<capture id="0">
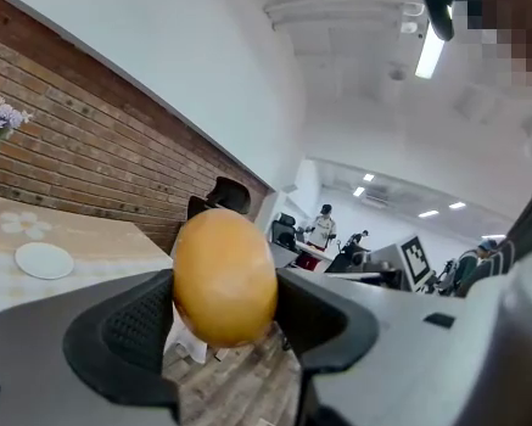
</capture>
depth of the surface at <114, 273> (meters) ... 0.4
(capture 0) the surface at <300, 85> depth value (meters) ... 2.4
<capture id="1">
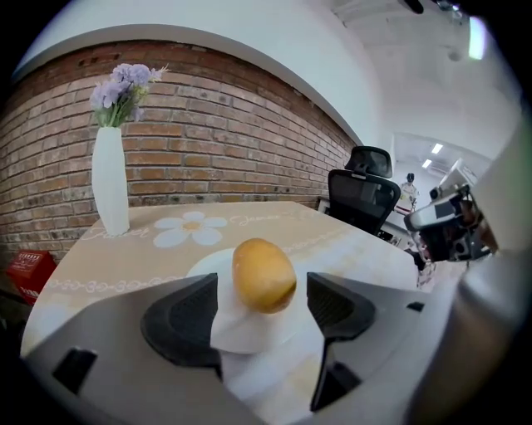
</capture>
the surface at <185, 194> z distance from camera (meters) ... 0.5
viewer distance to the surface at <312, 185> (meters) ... 1.0
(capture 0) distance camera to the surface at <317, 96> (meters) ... 2.8
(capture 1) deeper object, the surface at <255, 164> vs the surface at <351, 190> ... surface at <351, 190>
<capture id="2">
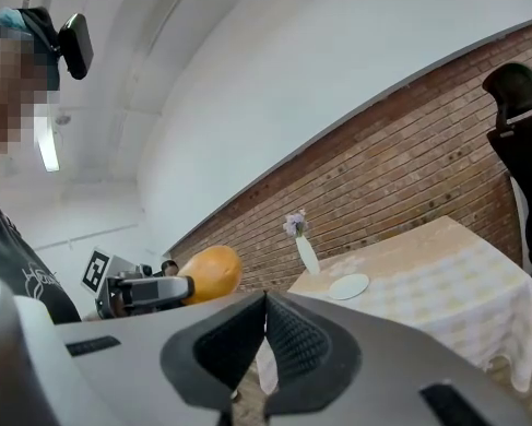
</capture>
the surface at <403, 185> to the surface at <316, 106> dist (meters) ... 0.7
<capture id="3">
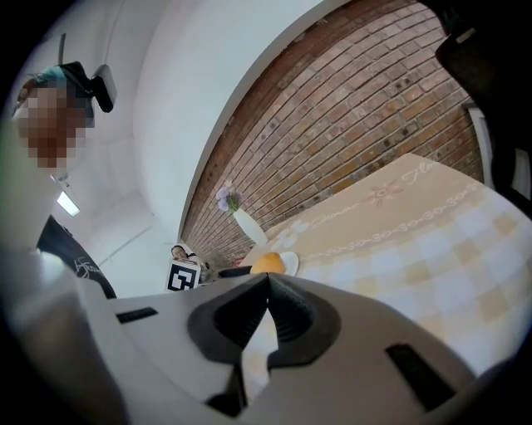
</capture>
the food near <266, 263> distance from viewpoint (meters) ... 0.3
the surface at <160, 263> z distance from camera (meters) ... 2.2
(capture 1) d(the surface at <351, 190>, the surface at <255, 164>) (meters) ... 0.7
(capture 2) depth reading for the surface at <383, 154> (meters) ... 0.8
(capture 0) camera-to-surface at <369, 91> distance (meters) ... 2.4
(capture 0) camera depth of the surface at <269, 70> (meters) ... 1.5
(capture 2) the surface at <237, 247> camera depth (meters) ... 1.6
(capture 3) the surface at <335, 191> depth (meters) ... 0.6
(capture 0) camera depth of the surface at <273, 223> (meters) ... 3.0
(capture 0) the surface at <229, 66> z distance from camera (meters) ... 1.0
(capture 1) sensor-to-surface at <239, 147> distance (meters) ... 0.6
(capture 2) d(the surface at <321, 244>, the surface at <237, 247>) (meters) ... 0.9
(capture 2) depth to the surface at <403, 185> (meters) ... 0.8
